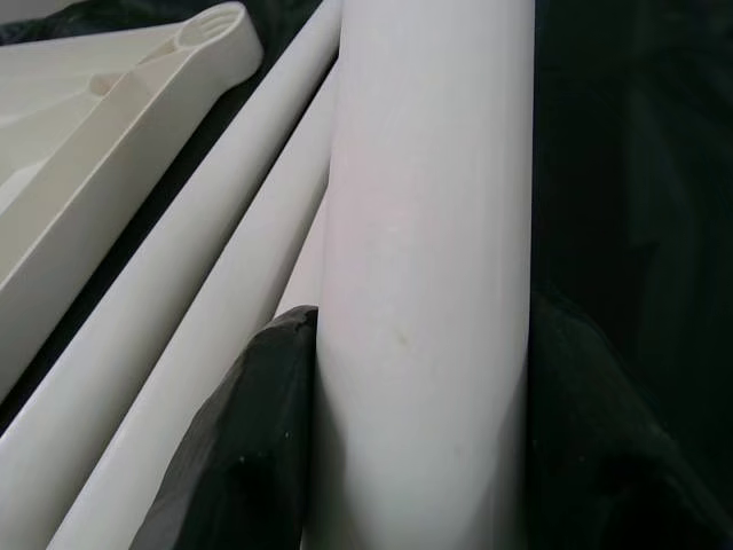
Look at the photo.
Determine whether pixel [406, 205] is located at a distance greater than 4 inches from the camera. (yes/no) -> no
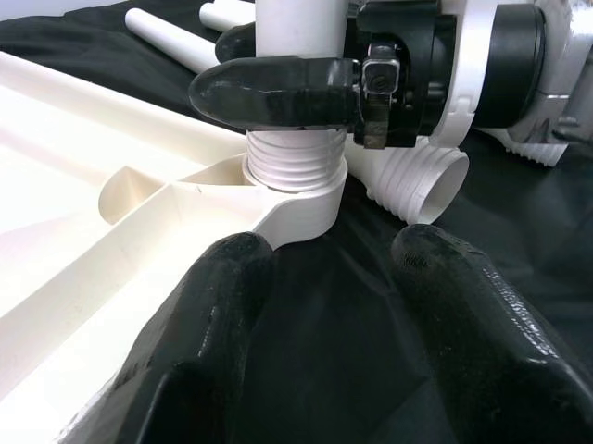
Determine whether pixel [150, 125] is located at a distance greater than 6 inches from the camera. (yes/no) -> yes
